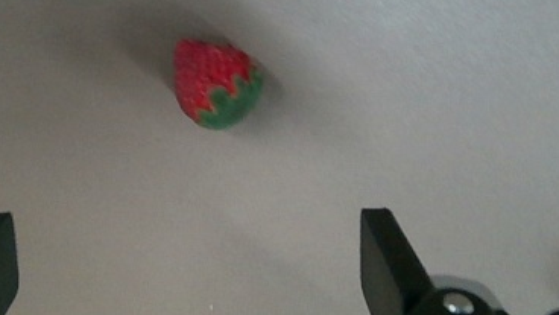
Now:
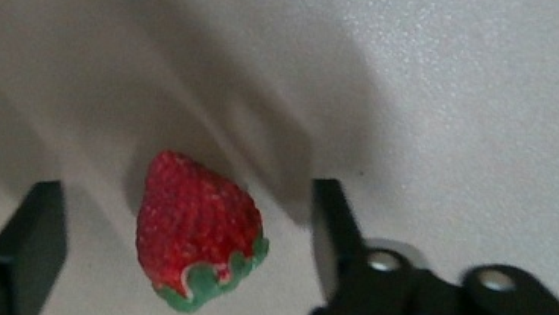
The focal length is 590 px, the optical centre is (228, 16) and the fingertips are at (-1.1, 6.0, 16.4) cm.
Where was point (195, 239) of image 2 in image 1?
[209, 75]
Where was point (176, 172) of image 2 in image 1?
[190, 46]
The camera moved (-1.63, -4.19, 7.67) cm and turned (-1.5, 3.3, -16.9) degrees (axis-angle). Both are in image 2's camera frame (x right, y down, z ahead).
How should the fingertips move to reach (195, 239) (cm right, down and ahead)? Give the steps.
Same point in image 1: (209, 75)
Lens distortion: small
Without the rotation = (209, 75) rotated by (1.5, -3.3, 16.9) degrees = (161, 47)
Disparity in y = 47 - 239 = -192 px
Pixels from centre = 47 - 16 = 31 px
Depth = (focal length · move down - pixels from centre · move ahead) / disparity = (590 · (-4.19) - 31 · 7.67) / (-192) = (-2472.1 - 237.77) / (-192) = -2709.87 / (-192) = 14.1 cm
Right of the camera = (x - centre x) · depth / focal length = (195 - 228) · 14.1 / 590 = -0.8 cm
Down from the camera = (y - centre y) · depth / focal length = (239 - 16) · 14.1 / 590 = 5.3 cm
From the fingertips = (right, down, depth) - fingertips = (-0.8, 5.3, 14.1) - (-1.1, 6.0, 16.4) = (0.3, -0.7, -2.3) cm
Between the fingers? yes
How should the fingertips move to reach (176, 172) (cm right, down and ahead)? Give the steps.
Same point in image 1: (190, 46)
Lens distortion: small
Without the rotation = (190, 46) rotated by (1.5, -3.3, 16.9) degrees = (151, 13)
Disparity in y = 13 - 172 = -159 px
Pixels from centre = 13 - 16 = -3 px
Depth = (focal length · move down - pixels from centre · move ahead) / disparity = (590 · (-4.19) - (-3) · 7.67) / (-159) = (-2472.1 - (-23.01)) / (-159) = -2449.09 / (-159) = 15.4 cm
Right of the camera = (x - centre x) · depth / focal length = (176 - 228) · 15.4 / 590 = -1.4 cm
Down from the camera = (y - centre y) · depth / focal length = (172 - 16) · 15.4 / 590 = 4.1 cm
From the fingertips = (right, down, depth) - fingertips = (-1.4, 4.1, 15.4) - (-1.1, 6.0, 16.4) = (-0.3, -1.9, -1.0) cm
Between the fingers? no
